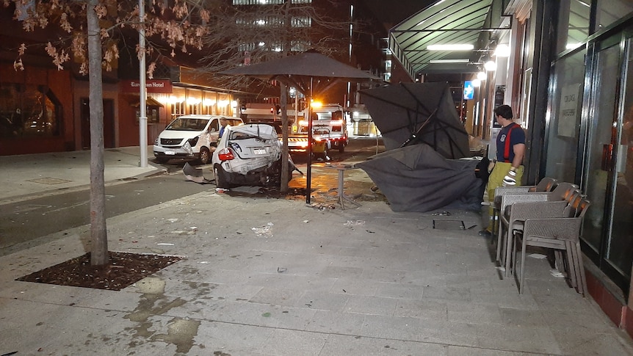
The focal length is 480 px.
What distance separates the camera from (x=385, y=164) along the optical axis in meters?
8.88

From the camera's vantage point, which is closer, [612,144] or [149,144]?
[612,144]

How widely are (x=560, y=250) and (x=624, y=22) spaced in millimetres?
2479

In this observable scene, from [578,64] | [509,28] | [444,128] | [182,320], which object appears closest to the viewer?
[182,320]

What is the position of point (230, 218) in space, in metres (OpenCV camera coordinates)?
(-1.56, 0.73, 8.68)

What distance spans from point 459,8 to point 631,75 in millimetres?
9470

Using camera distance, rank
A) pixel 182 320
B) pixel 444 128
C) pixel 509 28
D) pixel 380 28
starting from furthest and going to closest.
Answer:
pixel 380 28
pixel 509 28
pixel 444 128
pixel 182 320

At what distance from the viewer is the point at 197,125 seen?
20.0m

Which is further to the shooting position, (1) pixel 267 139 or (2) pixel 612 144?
(1) pixel 267 139

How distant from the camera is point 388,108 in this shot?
412 inches

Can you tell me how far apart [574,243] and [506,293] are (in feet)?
2.76

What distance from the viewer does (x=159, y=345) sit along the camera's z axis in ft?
12.6

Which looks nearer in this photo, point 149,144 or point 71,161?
point 71,161

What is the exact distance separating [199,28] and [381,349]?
185 inches

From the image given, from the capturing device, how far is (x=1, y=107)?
17.7 metres

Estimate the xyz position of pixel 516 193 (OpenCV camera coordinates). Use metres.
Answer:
(2.60, 0.20, 6.23)

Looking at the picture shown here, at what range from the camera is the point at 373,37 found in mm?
70500

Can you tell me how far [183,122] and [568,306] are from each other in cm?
1787

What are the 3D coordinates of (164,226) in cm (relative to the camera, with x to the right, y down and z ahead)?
(-255, 81, 805)

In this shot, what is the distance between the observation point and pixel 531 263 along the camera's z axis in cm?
593

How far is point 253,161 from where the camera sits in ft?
37.9

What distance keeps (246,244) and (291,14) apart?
1018 centimetres

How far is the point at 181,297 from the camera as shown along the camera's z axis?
487 centimetres
